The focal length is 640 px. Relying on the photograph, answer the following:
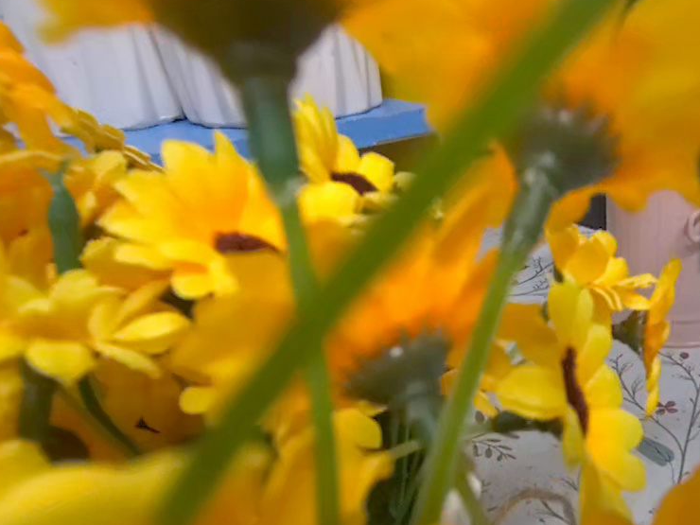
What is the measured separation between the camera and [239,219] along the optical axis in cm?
13.4

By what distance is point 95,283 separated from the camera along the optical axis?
0.13m

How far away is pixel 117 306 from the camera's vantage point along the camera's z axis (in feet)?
0.41

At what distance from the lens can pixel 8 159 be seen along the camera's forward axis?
0.509 ft

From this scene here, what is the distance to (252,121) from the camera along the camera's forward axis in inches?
3.10
